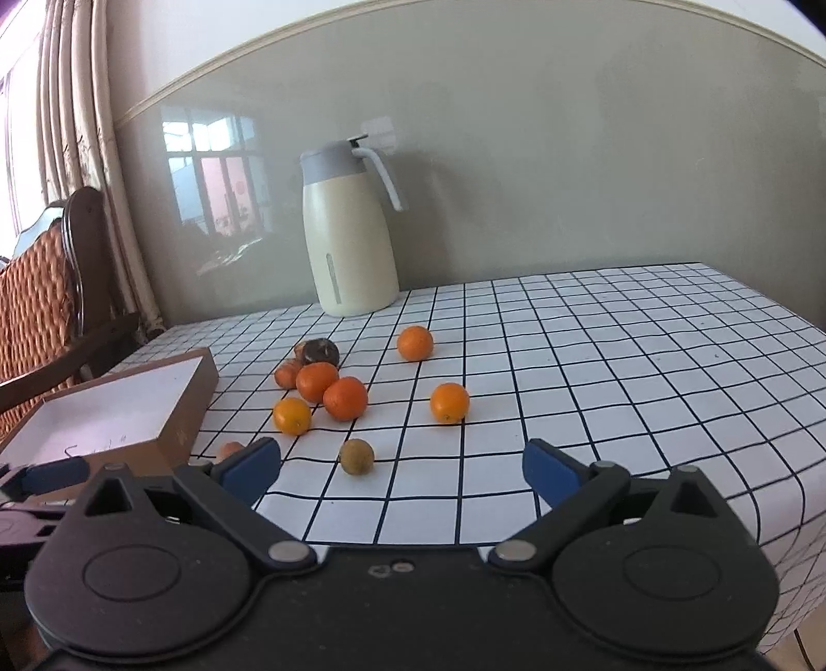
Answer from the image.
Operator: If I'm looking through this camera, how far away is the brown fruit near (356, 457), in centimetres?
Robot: 25.3 centimetres from the camera.
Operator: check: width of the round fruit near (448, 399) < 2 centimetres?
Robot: No.
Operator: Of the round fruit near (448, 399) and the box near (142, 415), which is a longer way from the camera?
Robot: That's the box.
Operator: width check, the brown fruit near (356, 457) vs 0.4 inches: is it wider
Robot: Yes.
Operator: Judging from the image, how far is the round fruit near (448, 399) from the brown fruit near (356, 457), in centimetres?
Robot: About 8.4 centimetres apart.
